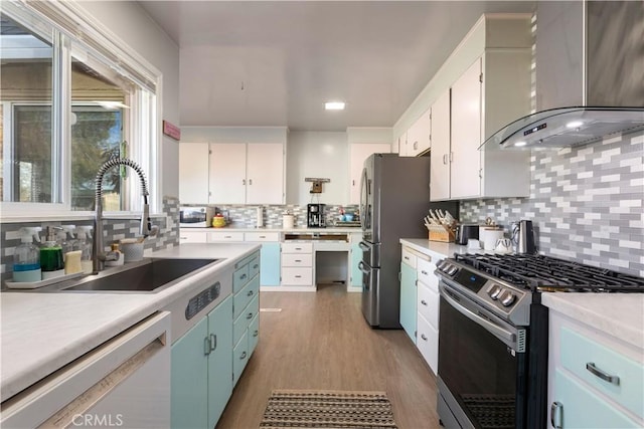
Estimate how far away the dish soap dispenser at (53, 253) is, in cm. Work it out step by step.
Edges: (47, 226), (54, 277)
Real size ≈ 19.9 cm
Size in the image = √((54 − 47)² + (277 − 226)²) = 51 px
Focal length ≈ 290 px
Depth = focal length × real size / size in the image = 290 × 19.9 / 51 = 113.2 cm
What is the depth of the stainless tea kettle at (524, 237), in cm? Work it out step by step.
Edges: (521, 219), (526, 254)
Real size ≈ 21.6 cm
Size in the image = √((526 − 521)² + (254 − 219)²) = 35 px
Depth = focal length × real size / size in the image = 290 × 21.6 / 35 = 179.0 cm
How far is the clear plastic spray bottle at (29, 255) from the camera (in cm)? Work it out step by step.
Edges: (27, 227), (26, 282)
Real size ≈ 20.3 cm
Size in the image = √((27 − 26)² + (282 − 227)²) = 55 px
Depth = focal length × real size / size in the image = 290 × 20.3 / 55 = 107.0 cm
